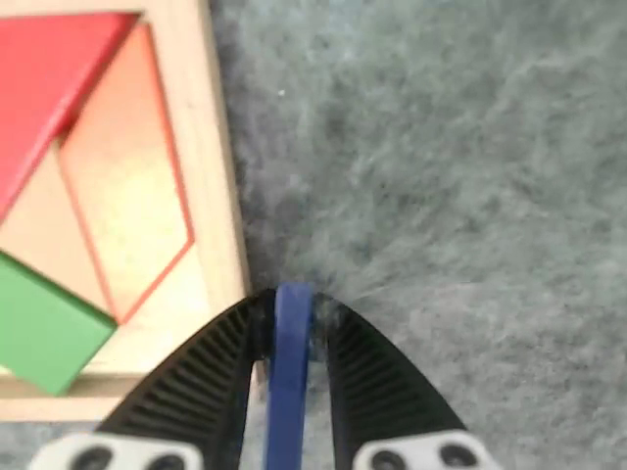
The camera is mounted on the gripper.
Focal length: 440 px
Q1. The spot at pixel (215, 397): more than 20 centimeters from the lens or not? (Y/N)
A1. N

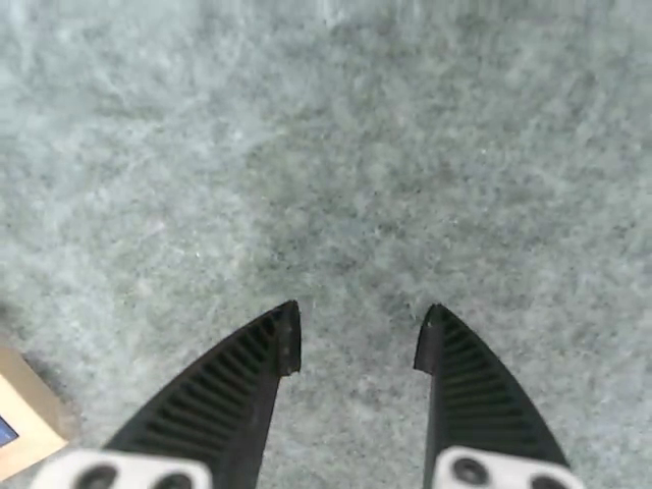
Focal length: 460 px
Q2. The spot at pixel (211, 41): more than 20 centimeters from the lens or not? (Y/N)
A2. N

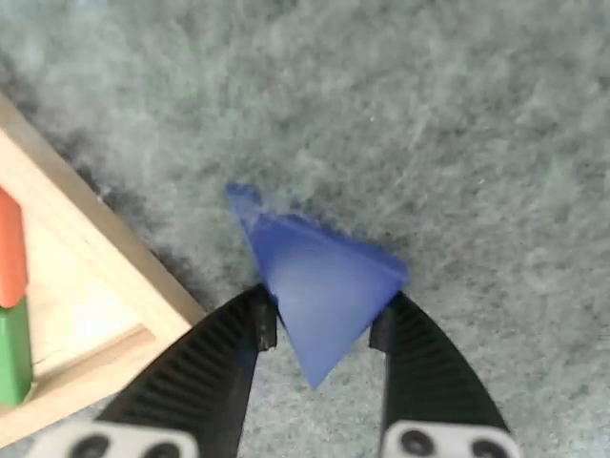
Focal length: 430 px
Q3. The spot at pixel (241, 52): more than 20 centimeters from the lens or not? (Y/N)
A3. N

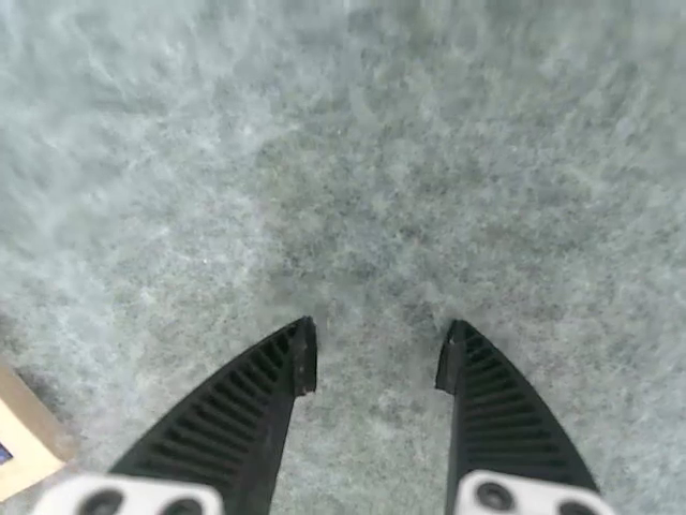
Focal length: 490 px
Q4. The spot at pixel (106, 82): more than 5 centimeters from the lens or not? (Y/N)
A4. Y

